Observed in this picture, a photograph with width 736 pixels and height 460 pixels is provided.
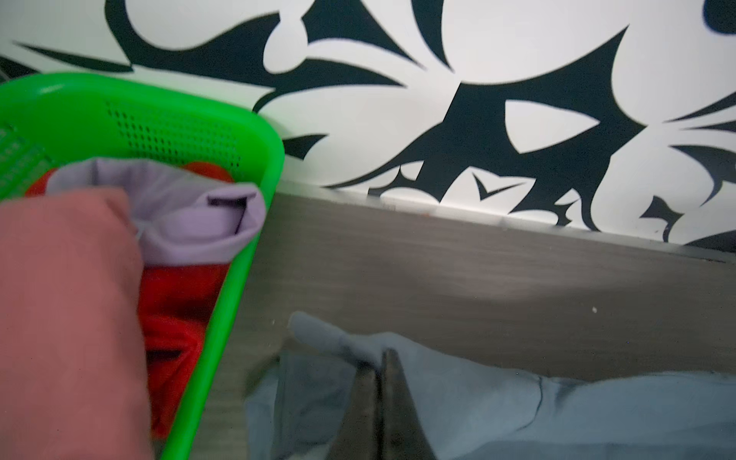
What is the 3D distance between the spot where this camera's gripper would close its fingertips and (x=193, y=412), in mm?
151

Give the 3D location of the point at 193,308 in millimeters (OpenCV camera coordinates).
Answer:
(-136, 61, 192)

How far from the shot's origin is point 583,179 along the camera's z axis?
37.9 cm

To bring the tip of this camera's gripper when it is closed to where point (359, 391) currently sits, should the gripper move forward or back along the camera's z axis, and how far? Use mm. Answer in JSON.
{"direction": "back", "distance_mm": 22}

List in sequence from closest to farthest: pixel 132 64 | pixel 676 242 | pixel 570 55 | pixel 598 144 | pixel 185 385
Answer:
pixel 185 385 < pixel 570 55 < pixel 132 64 < pixel 598 144 < pixel 676 242

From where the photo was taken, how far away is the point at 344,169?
381mm

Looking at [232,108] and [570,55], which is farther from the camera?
[232,108]

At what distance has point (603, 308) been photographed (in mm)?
382

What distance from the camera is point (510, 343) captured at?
32.9 centimetres

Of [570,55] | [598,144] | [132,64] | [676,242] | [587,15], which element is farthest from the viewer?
[676,242]

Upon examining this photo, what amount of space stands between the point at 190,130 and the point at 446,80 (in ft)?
0.970

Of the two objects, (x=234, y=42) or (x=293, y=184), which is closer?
(x=234, y=42)

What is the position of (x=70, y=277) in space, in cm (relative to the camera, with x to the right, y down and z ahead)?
(-16.5, 2.8, 13.9)

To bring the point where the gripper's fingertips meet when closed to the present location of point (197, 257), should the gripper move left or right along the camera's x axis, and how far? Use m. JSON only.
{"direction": "left", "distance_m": 0.130}

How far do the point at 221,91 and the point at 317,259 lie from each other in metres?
0.214

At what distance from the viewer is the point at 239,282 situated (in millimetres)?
206

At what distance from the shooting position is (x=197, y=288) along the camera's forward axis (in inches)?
7.62

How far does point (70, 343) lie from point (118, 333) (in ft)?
0.063

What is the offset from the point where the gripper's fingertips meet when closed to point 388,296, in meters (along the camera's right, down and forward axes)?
(0.017, 0.038, 0.233)

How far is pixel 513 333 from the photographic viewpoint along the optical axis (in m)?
0.336

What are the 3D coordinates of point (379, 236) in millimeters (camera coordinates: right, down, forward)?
(7, 19, 365)

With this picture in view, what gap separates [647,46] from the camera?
237 mm

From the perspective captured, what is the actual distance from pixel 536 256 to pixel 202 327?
0.435m

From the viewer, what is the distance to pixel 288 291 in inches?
12.03

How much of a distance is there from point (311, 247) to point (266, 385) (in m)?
0.148

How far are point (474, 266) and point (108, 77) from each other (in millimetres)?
486

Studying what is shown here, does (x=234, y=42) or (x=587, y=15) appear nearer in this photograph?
(x=587, y=15)
